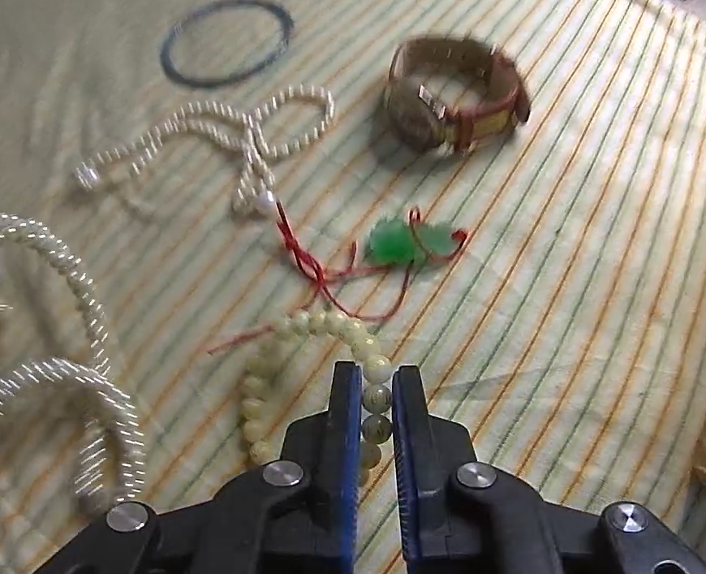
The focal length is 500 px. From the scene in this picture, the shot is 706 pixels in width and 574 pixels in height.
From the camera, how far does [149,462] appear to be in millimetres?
153

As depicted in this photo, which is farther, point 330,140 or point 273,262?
point 330,140

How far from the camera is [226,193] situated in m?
0.19

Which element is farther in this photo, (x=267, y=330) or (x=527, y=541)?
(x=267, y=330)

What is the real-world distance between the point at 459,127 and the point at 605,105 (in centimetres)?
8.5

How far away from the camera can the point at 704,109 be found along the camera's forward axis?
7.82 inches

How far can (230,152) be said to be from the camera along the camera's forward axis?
0.20m

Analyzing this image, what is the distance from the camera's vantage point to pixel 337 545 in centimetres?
7.0

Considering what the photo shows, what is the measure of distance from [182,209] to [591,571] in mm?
183

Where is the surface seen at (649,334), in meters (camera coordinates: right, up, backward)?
(0.107, -0.019, -0.157)

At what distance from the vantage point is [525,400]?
0.502 feet

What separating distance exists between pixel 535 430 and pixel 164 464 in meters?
0.12

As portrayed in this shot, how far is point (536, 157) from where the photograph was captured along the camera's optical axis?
0.19 m

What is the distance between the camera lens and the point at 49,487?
0.490 feet

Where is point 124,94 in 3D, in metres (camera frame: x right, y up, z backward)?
(-0.116, 0.094, -0.219)

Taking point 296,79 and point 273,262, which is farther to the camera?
point 296,79

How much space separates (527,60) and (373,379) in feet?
0.59

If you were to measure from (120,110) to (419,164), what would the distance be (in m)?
0.15

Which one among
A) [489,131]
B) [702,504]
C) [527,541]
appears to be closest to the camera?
[527,541]

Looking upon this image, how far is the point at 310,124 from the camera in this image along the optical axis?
0.20 meters

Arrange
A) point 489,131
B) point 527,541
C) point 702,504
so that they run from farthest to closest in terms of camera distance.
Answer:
point 489,131, point 702,504, point 527,541

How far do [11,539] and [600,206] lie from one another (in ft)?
0.87

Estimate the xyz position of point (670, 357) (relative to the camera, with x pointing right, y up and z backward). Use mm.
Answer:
(114, -28, -153)
